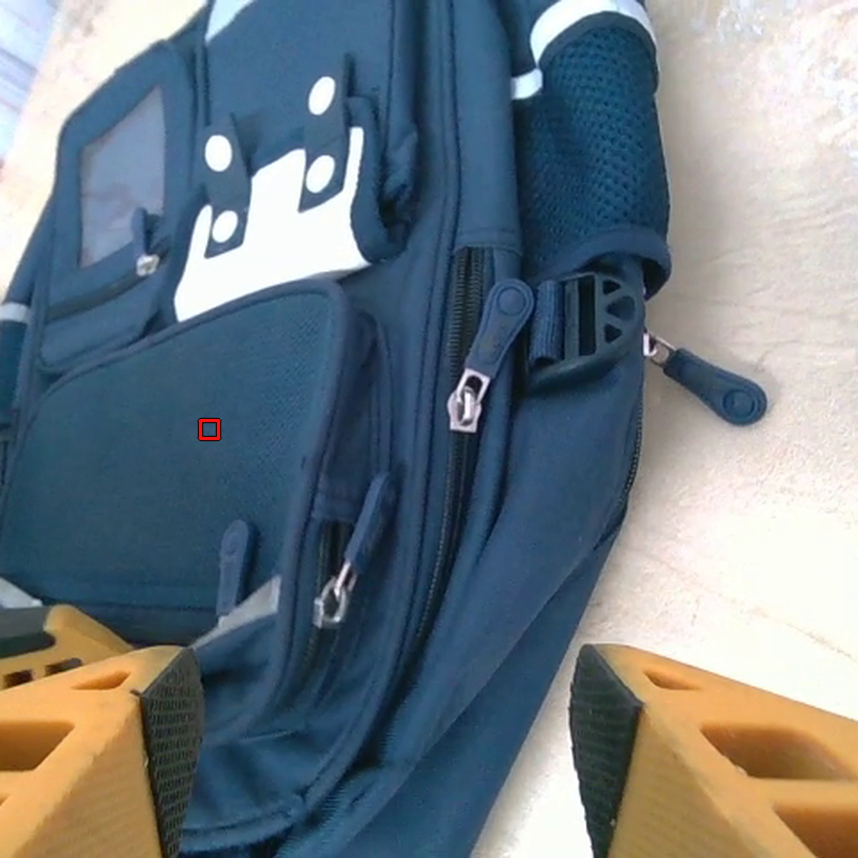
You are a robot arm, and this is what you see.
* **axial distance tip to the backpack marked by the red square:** 0.14 metres.
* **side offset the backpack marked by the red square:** Left 0.06 metres.
